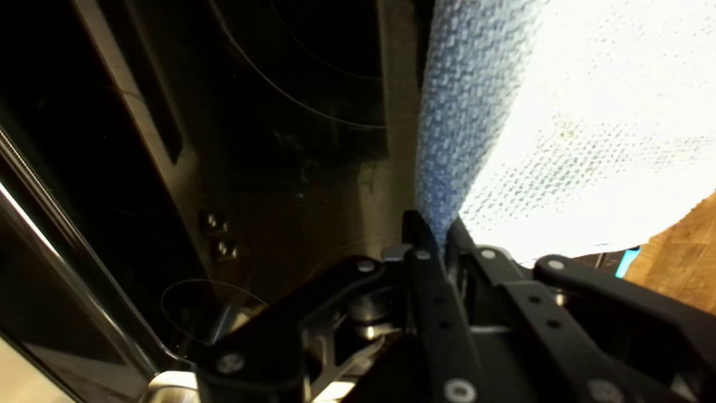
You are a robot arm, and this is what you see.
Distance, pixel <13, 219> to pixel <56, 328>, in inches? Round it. It's about 6 inches.
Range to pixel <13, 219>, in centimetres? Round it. The depth is 41 centimetres.
